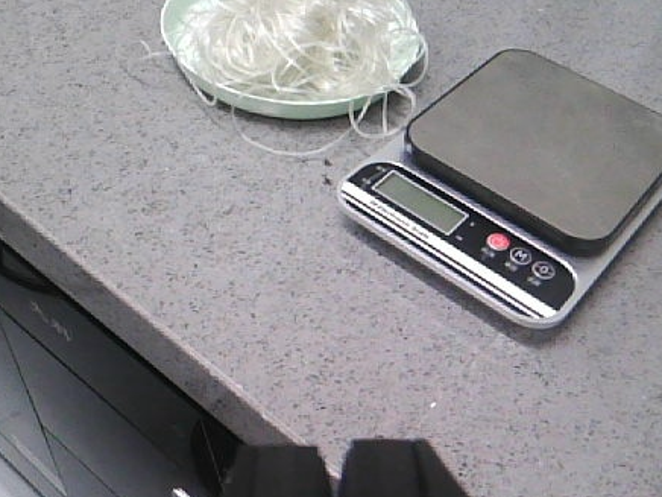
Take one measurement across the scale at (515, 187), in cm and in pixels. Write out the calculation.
Real size ≈ 14.0 cm
Edges: (424, 111), (624, 244)
Size in pixels = √((624 - 424)² + (244 - 111)²) = 240 px
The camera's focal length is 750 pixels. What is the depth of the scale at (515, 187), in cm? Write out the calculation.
Distance = focal length × real size / size in pixels = 750 × 14.0 / 240 = 43.8 cm
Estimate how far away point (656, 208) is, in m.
0.48
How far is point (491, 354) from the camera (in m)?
0.39
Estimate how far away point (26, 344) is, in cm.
67.1
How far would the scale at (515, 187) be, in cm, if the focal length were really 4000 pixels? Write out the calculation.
Distance = focal length × real size / size in pixels = 4000 × 14.0 / 240 = 233.3 cm
